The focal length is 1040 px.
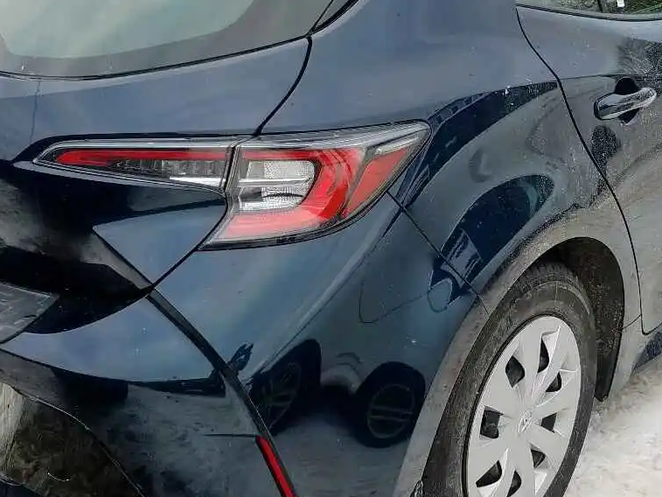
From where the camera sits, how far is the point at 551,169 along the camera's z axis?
222 cm

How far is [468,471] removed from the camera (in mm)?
2235

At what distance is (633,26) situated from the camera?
2547 mm

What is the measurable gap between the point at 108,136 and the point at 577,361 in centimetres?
129

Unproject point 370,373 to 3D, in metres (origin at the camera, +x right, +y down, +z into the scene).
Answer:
(0.07, 0.22, 1.90)

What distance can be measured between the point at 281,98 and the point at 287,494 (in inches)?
27.9

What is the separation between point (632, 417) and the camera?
10.2 ft

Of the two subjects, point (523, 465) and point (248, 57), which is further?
point (523, 465)

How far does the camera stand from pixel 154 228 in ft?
5.99

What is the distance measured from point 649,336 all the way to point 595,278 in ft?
1.05

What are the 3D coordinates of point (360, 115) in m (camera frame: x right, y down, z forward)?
(0.05, -0.24, 1.88)

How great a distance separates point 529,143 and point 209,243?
0.75 m

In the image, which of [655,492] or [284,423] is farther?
[655,492]

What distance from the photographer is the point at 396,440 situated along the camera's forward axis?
6.47 feet

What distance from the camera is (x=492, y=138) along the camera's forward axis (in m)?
2.07

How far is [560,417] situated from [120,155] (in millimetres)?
1264

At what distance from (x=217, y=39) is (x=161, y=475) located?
2.59 ft

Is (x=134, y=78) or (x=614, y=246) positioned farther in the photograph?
(x=614, y=246)

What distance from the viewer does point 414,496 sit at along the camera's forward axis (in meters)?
2.10

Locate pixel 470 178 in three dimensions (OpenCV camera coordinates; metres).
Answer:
(0.27, -0.14, 2.02)

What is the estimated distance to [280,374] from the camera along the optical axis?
1.81 meters
